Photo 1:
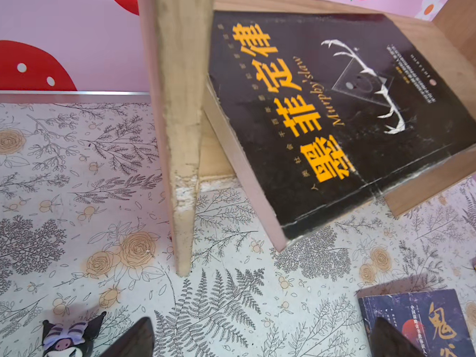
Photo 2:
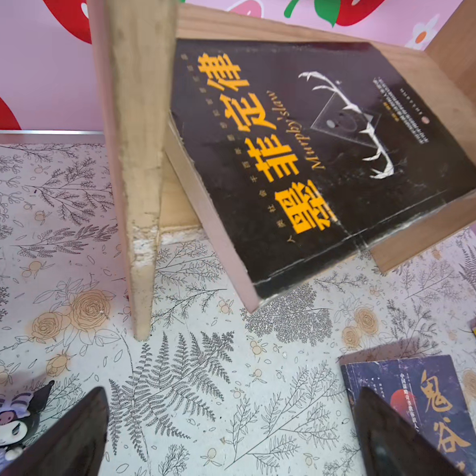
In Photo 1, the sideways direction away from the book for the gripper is left.
